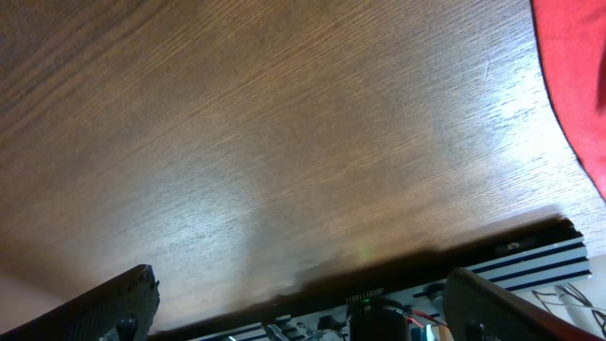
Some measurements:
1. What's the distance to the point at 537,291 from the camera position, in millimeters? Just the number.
298
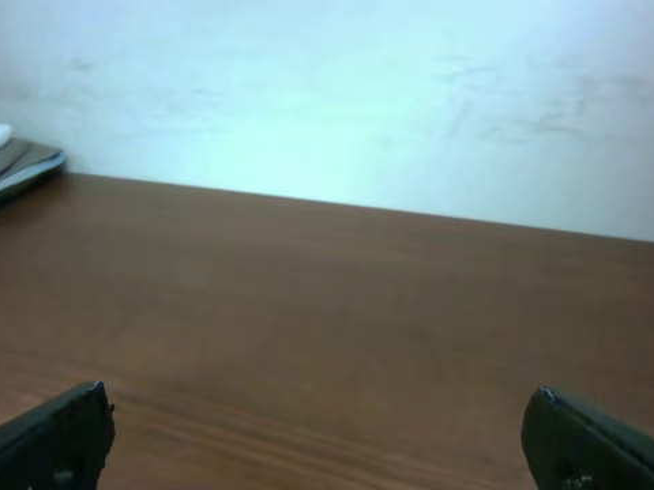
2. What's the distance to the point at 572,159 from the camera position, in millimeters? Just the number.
555
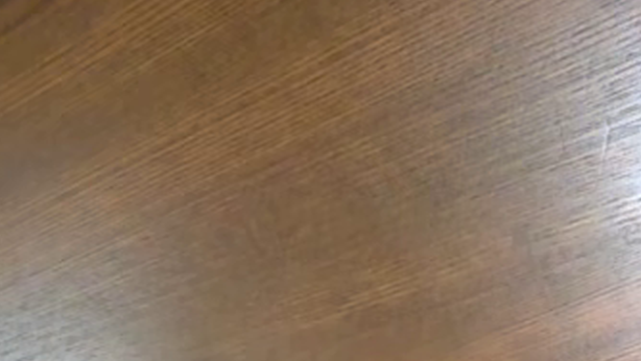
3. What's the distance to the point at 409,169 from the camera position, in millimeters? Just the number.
258
